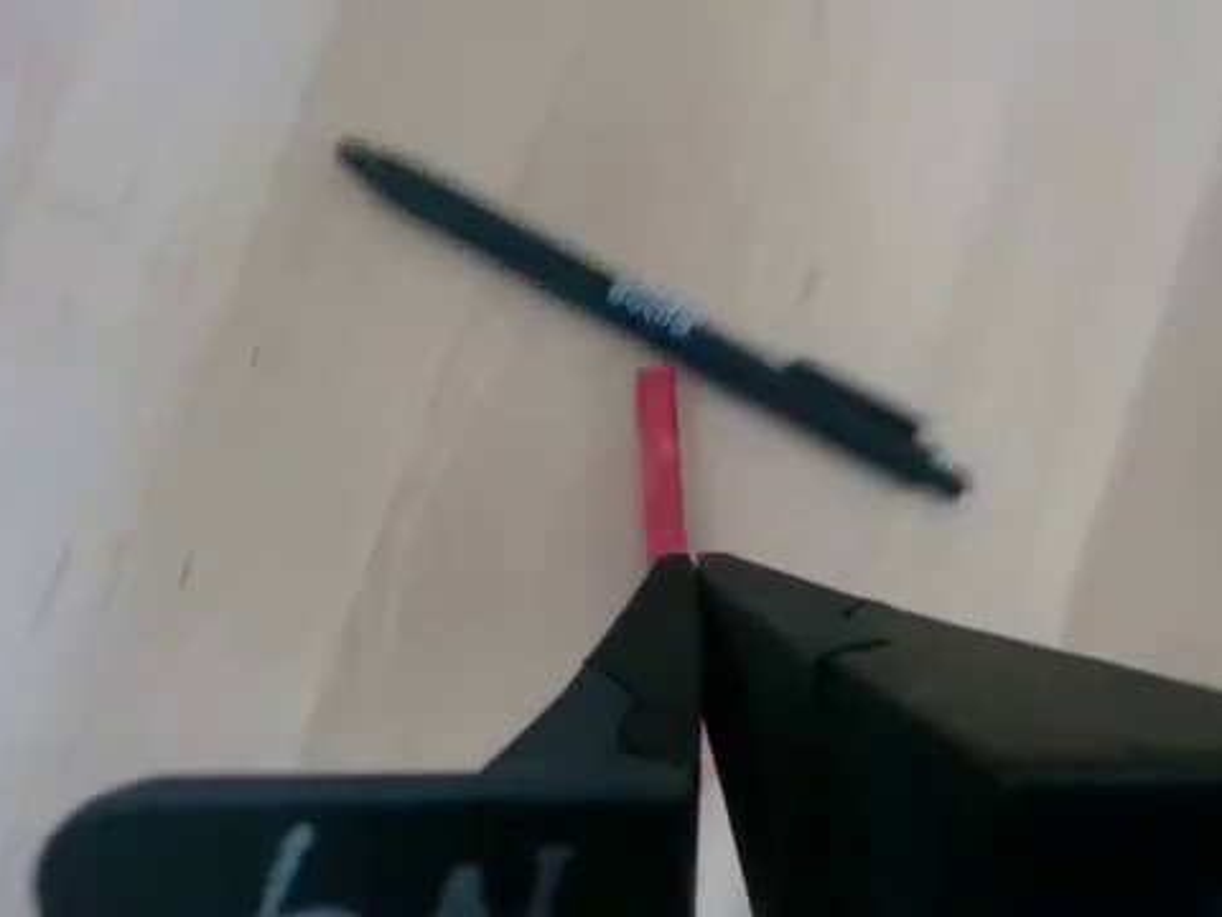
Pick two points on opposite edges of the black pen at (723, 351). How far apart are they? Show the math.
Actual size: about 14.7 cm
Endpoints: (338, 153), (961, 474)
Size in the image = sqrt((961 - 338)^2 + (474 - 153)^2) = 701 px
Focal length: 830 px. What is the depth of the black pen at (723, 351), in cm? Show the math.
Distance = focal length * actual size / size in the image = 830 * 14.7 / 701 = 17.4 cm
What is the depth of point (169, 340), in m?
0.170
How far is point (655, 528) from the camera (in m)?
0.170
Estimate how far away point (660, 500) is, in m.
0.170
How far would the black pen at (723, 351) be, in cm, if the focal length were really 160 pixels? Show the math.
Distance = focal length * actual size / size in the image = 160 * 14.7 / 701 = 3.4 cm
